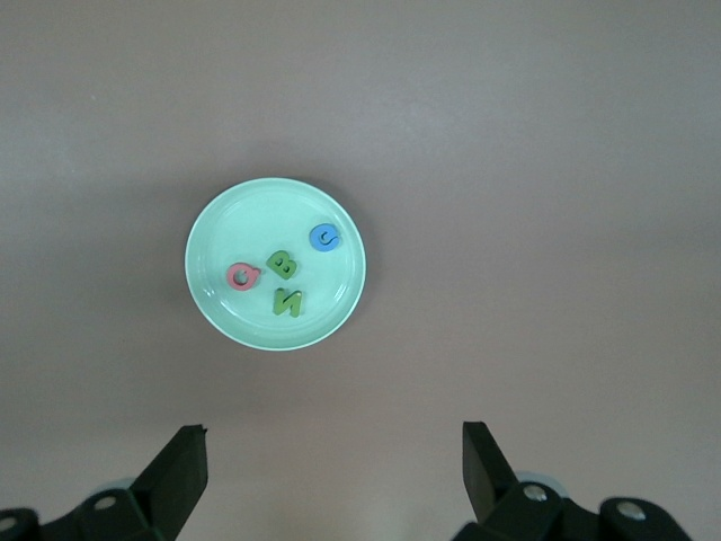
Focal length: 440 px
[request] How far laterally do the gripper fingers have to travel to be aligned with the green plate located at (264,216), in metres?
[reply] Left 0.097 metres.
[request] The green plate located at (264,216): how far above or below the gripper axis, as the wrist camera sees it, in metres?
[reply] Up 0.083 metres.
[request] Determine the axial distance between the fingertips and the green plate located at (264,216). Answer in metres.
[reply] About 0.338 metres.
